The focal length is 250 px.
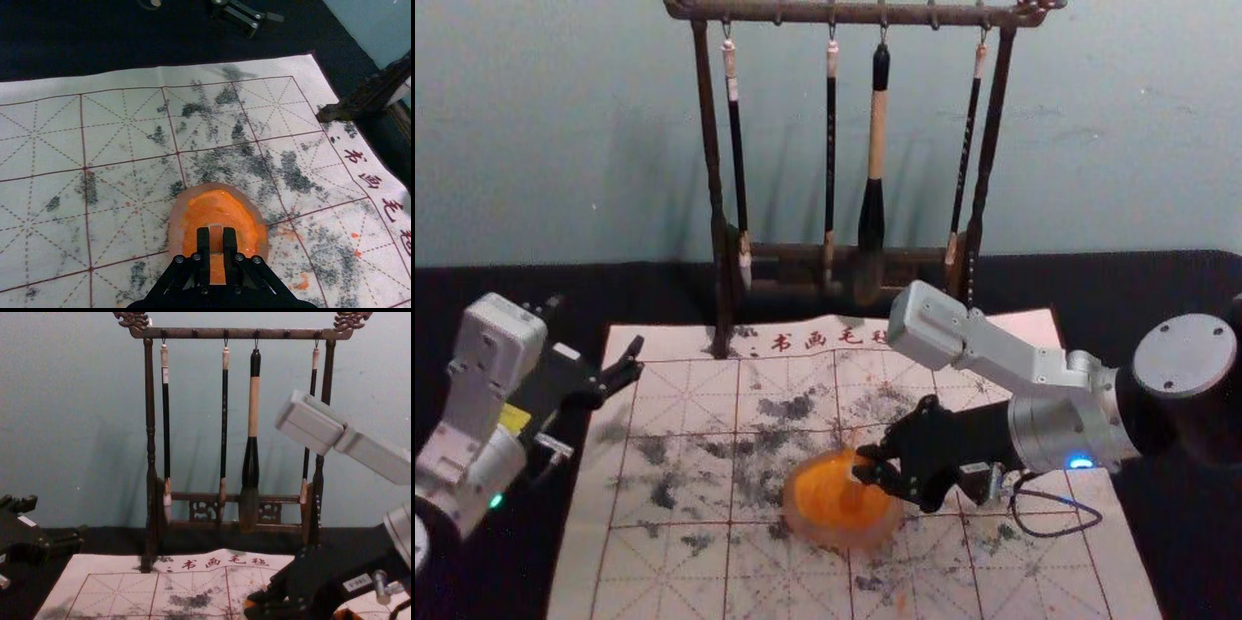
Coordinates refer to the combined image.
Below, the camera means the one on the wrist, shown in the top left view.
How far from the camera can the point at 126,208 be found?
0.806ft

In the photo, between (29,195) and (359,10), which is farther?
(359,10)

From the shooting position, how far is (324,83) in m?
0.374

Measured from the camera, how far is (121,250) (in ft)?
0.749

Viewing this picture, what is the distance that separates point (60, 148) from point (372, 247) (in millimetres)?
339

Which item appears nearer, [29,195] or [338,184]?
[29,195]

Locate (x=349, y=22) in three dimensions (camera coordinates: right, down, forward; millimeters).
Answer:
(263, -238, 451)

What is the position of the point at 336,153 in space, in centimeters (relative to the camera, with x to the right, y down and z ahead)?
(16.6, -0.1, 31.4)

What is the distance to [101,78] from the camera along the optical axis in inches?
12.61

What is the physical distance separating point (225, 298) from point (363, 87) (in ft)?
0.969

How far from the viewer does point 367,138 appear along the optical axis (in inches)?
13.10

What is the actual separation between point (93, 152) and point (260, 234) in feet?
0.622

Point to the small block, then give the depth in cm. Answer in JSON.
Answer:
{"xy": [216, 238], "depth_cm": 15.2}

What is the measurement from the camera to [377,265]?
0.811 ft

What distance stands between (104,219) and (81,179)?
0.161 feet

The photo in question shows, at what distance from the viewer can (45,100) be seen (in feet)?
0.961

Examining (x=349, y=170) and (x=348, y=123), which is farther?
(x=348, y=123)

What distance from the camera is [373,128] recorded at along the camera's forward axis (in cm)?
34.3
